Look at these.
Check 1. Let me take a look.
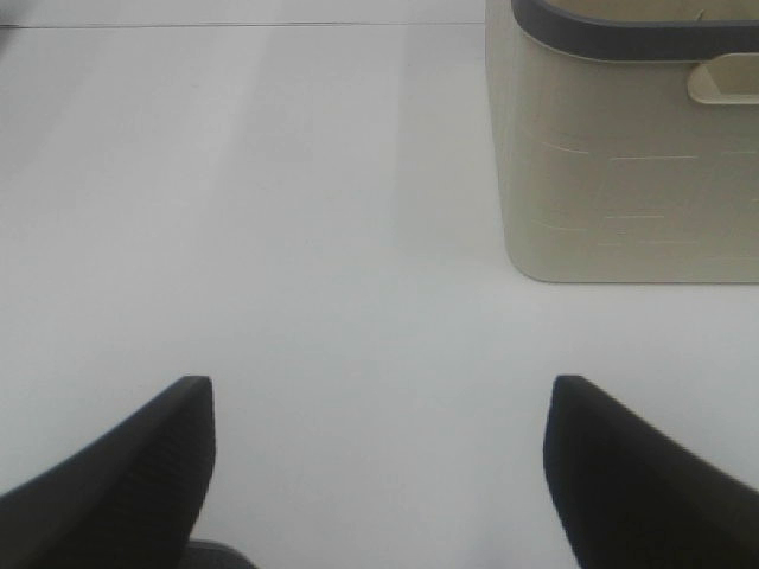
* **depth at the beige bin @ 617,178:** 35.4 cm
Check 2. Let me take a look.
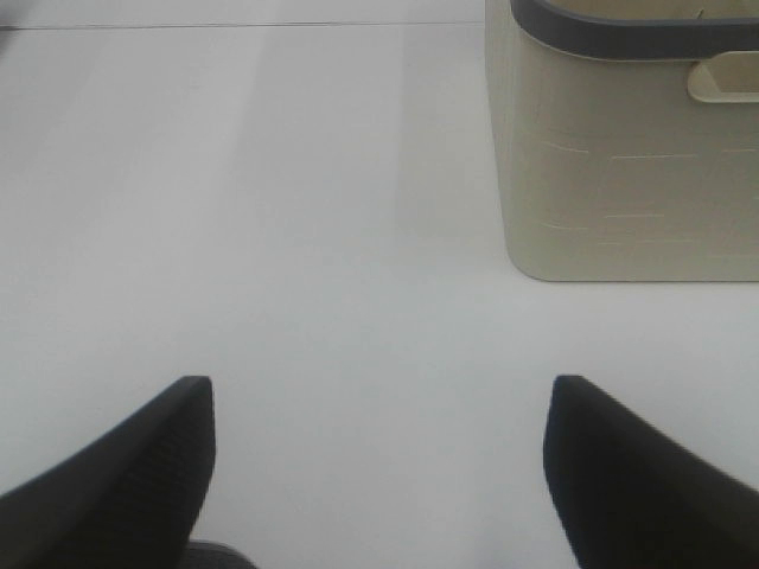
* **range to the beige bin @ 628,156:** 33.9 cm
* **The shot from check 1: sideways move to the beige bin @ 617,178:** right 14.6 cm
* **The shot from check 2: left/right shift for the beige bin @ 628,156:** right 14.6 cm
